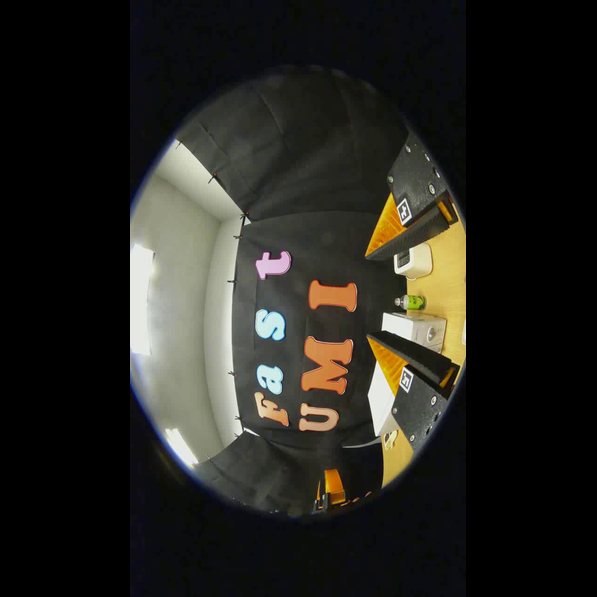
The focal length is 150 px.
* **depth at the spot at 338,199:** 726 mm
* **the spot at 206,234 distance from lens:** 1741 mm
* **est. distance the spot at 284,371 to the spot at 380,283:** 824 mm
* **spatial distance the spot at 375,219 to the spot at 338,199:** 286 mm
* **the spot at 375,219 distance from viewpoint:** 710 mm
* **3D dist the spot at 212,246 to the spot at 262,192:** 1778 mm
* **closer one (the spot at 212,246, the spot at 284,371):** the spot at 284,371
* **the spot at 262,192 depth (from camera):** 803 mm
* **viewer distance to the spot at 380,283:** 710 mm
